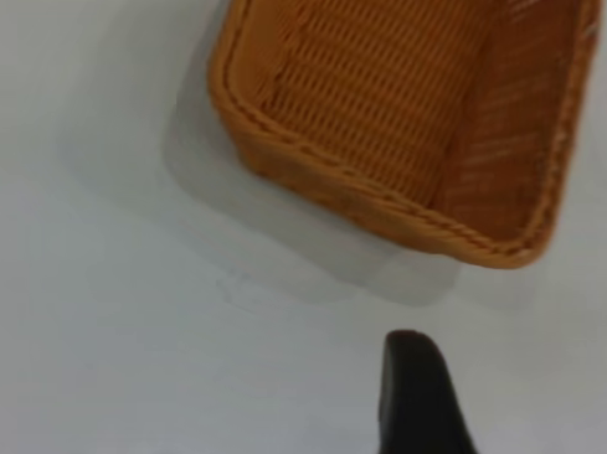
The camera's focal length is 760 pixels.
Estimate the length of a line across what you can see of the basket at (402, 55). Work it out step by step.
True span ≈ 20.6 cm
Edge pixels: (227, 16), (582, 95)
Apparent span = √((582 - 227)² + (95 - 16)²) = 364 px
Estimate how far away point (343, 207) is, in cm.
43.2
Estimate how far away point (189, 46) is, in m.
0.48
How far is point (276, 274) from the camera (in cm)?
44.3
